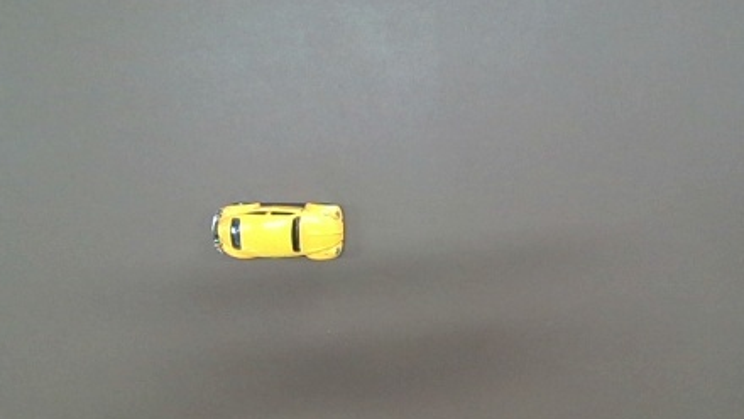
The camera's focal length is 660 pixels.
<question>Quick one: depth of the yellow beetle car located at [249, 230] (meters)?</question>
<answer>approx. 0.537 meters</answer>
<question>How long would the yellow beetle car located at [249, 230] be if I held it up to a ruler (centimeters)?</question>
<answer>approx. 10.8 centimeters</answer>
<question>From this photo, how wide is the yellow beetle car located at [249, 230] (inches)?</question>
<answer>approx. 1.8 inches</answer>
